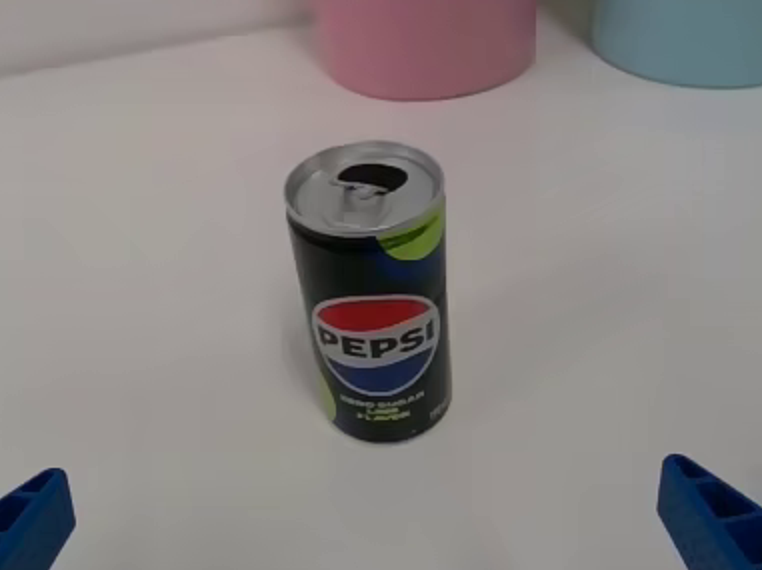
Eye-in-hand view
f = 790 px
- the can at pixel <371, 295> grasp width: 0.049 m
- est. length of the can at pixel <371, 295>: 0.112 m
- the can at pixel <371, 295> z-depth: 0.250 m
